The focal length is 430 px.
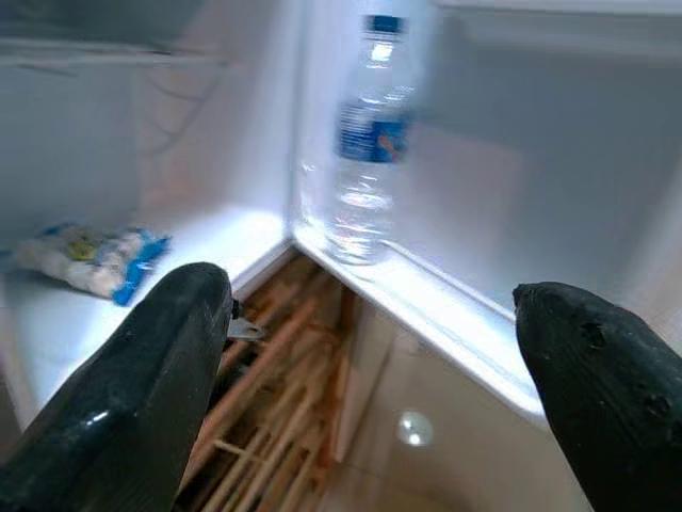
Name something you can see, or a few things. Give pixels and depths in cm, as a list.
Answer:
- small blue-and-white packet (90, 260): 38.6 cm

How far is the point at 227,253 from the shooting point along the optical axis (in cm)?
45.3

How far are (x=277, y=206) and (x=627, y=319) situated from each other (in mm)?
479

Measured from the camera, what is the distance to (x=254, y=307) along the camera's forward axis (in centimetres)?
44.2

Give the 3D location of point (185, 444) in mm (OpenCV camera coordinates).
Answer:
(-27, 34, 75)

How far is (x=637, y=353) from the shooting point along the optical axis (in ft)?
0.216

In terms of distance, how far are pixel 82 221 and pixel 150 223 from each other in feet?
0.223

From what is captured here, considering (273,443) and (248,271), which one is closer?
(248,271)

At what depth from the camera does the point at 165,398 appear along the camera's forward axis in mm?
64

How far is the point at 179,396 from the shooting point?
0.227ft

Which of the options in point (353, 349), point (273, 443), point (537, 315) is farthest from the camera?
point (353, 349)

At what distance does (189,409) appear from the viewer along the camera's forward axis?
0.075m

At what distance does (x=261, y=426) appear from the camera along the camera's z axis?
21.36 inches

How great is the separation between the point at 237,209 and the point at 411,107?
261 millimetres

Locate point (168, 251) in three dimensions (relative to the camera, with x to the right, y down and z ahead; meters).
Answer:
(-0.178, 0.001, 0.446)

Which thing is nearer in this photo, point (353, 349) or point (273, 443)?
point (273, 443)

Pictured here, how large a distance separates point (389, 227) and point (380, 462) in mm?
759

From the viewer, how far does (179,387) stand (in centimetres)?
6.9
